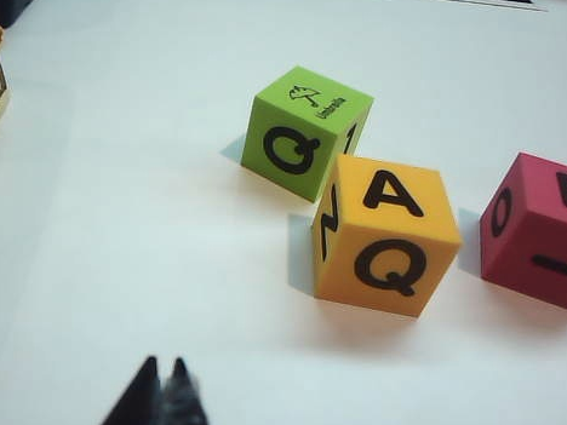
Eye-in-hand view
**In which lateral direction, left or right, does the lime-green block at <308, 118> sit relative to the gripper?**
Right

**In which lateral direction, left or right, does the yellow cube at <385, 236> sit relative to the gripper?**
Right

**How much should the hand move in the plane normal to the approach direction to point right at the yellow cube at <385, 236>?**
79 mm right, 63 mm down

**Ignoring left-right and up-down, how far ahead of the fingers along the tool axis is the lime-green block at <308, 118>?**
202 mm

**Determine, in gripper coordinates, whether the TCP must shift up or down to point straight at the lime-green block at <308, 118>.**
Down

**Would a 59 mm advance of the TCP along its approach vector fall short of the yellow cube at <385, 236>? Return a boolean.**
True

